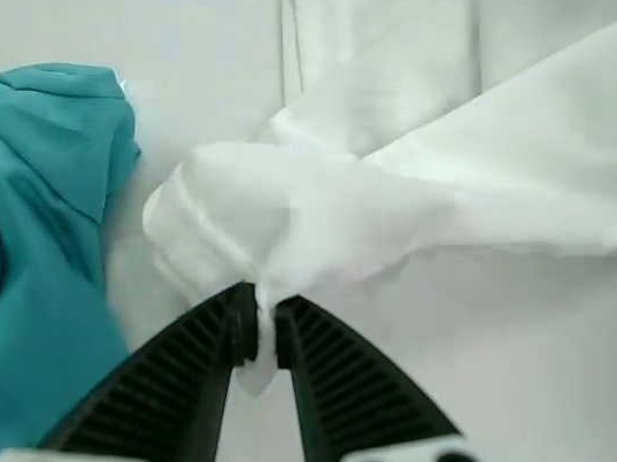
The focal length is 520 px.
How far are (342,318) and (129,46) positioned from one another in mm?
144

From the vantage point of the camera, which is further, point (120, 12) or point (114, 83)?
point (120, 12)

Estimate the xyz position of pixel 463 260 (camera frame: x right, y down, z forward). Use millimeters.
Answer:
(55, 10, 185)

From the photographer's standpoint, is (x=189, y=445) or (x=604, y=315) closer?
(x=189, y=445)

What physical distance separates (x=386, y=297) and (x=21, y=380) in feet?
0.45

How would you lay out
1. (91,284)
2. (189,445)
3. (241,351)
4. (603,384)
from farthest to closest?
(91,284), (603,384), (241,351), (189,445)

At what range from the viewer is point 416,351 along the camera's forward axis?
190mm

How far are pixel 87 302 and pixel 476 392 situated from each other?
14.7 centimetres

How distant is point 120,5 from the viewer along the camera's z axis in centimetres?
21.8

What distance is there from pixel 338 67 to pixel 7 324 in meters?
0.15

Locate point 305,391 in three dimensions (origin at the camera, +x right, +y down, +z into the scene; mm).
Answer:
(-1, 30, 97)

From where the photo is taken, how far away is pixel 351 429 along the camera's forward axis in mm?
85

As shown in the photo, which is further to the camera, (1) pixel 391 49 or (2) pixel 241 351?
(1) pixel 391 49

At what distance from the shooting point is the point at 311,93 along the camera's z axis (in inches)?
7.73

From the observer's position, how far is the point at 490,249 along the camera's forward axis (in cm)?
18.3

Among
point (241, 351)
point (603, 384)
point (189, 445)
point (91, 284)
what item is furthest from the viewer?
point (91, 284)

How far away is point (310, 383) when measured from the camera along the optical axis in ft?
0.32

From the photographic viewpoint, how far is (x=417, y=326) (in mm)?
189

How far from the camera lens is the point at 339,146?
19.3 centimetres

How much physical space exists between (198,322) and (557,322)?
12.7 cm

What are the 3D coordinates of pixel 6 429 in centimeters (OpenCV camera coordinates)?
(-10.9, 7.2, 18.5)

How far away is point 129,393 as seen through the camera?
89 mm

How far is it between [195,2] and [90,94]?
0.06 metres
